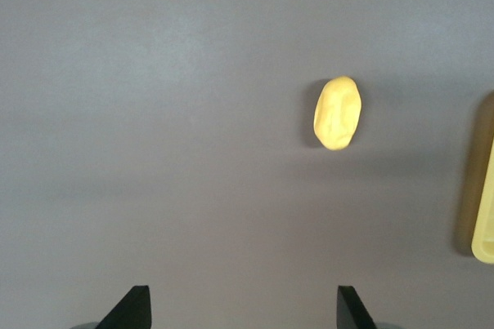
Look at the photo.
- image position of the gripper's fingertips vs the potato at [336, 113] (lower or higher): lower
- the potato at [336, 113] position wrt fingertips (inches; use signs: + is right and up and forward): (3.8, 5.1, 8.9)
